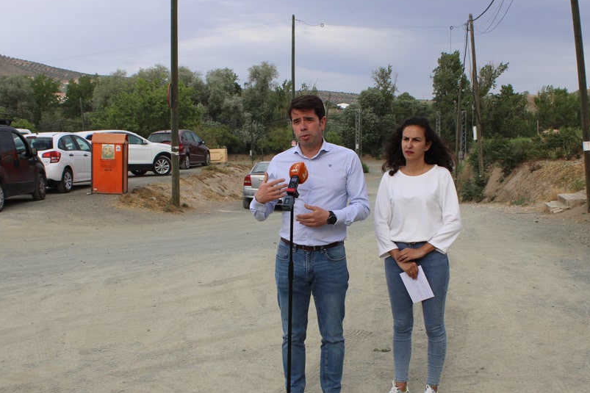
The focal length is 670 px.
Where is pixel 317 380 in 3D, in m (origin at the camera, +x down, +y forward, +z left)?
(1.31, 4.76, -0.16)

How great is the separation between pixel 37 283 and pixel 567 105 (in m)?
66.8

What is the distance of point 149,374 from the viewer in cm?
488

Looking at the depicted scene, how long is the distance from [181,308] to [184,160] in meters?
23.0

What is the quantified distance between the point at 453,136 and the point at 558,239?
229 ft

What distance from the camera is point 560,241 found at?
11471mm

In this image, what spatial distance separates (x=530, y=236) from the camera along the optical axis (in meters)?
12.2

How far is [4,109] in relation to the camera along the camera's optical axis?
74618 mm

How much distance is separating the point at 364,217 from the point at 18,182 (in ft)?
42.3

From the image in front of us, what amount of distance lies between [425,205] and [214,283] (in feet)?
14.6

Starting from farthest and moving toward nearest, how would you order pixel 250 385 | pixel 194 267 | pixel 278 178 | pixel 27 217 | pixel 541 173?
pixel 541 173, pixel 27 217, pixel 194 267, pixel 250 385, pixel 278 178

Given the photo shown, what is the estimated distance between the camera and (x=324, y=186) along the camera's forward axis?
403cm

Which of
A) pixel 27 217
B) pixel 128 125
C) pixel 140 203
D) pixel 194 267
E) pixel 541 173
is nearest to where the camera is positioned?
pixel 194 267

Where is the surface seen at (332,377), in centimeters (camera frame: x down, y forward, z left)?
(112, 412, -23)

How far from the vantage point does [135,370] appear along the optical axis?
4.96 metres

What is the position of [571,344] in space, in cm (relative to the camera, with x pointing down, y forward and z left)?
(123, 552, -229)

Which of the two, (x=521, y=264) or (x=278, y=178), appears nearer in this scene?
(x=278, y=178)

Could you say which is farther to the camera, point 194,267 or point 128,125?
point 128,125

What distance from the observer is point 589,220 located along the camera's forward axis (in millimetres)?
13770

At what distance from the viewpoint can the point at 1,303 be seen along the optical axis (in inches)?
278

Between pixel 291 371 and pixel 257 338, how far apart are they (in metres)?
1.77

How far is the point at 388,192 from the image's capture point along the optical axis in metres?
4.17

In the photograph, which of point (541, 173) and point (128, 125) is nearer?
point (541, 173)
